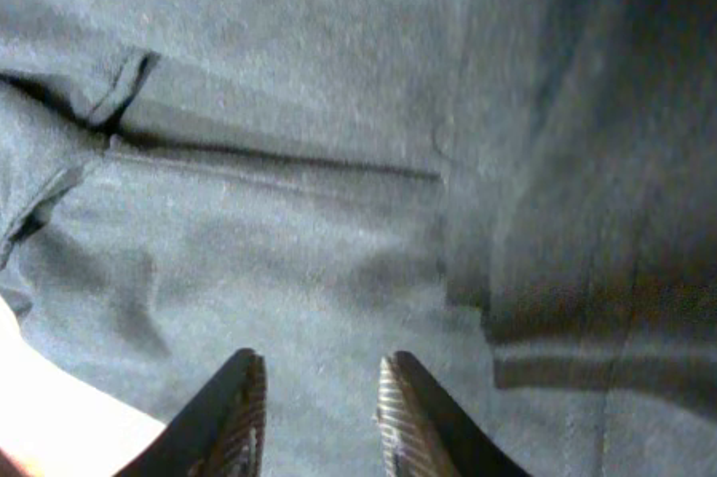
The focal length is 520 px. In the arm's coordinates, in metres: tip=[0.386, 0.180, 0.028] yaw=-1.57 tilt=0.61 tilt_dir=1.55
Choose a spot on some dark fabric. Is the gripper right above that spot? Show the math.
Dark fabric: pixel (331, 134)
Spot straight below the gripper: (396, 299)
Gap right in the picture: about -0.018 m
Gap up in the picture: about 0.035 m
Picture right, in the arm's axes = (cos(yaw), sin(yaw)) = (cos(-1.57), sin(-1.57)) = (0.001, -1.000)
Picture up, in the arm's axes = (-sin(yaw), cos(yaw)) = (1.000, 0.001)
Move = gap right * picture right + gap up * picture up = -0.018 * (0.001, -1.000) + 0.035 * (1.000, 0.001) = (0.035, 0.018) m
Goal = tip + move = (0.386, 0.180) + (0.035, 0.018) = (0.421, 0.198) m
Length of the move = sqrt(0.035^2 + 0.018^2) = 0.039 m
Lined up (within 0.02 m)? 0.039 >= 0.02, so no
